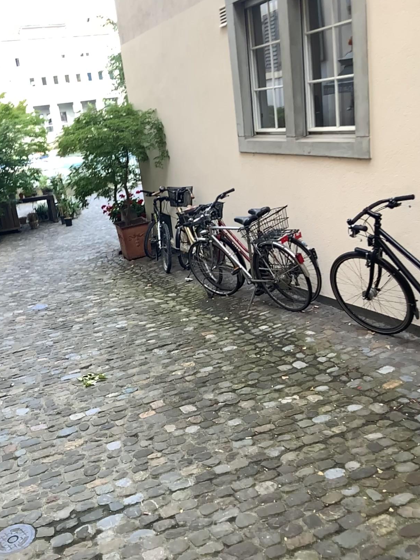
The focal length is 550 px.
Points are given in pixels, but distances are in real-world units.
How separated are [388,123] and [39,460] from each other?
3071 mm

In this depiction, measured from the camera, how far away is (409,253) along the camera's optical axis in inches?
151

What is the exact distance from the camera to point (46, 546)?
2302mm

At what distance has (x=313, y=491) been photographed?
8.00ft

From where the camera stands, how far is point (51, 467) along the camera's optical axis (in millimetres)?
2908

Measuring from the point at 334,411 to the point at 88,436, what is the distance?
1429mm

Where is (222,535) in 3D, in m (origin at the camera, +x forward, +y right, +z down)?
(2.24, 0.05, 1.03)

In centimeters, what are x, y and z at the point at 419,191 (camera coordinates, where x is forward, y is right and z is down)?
(366, 139, -59)

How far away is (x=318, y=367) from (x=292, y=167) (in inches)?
77.7

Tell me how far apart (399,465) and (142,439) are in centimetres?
136

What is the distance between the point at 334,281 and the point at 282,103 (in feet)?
5.48

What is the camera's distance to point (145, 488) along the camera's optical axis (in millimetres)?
2618

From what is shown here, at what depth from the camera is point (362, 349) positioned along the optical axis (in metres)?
3.97

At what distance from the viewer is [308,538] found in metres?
2.16

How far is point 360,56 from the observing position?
152 inches

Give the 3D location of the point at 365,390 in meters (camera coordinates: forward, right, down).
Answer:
(3.35, 0.94, 0.67)

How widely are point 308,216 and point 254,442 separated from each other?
2524 millimetres

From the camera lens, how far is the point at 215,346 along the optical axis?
4.45 meters
